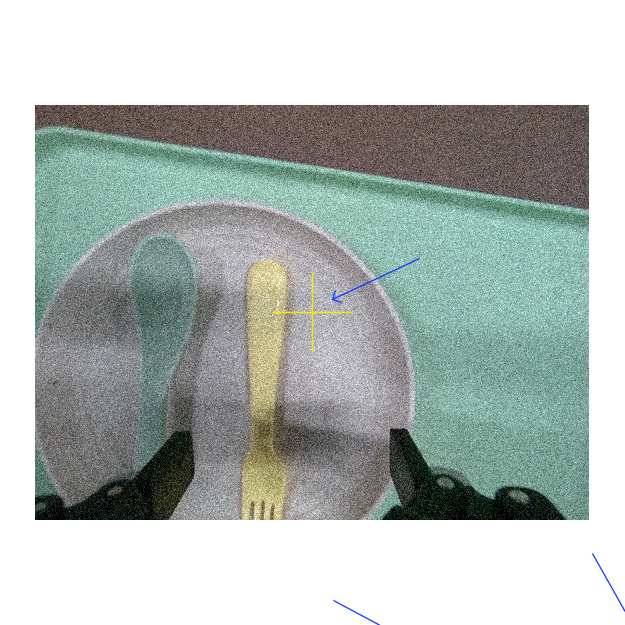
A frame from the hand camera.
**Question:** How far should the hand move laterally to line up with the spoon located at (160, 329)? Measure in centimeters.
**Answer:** left by 6.9

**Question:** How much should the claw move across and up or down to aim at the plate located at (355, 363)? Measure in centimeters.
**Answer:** right by 3.5, up by 2.7

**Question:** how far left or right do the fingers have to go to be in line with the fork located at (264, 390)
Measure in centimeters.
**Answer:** left by 1.6

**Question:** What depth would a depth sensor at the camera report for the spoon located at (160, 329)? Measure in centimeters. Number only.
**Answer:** 17.4

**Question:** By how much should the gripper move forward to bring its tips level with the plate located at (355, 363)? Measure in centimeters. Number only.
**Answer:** 3.2

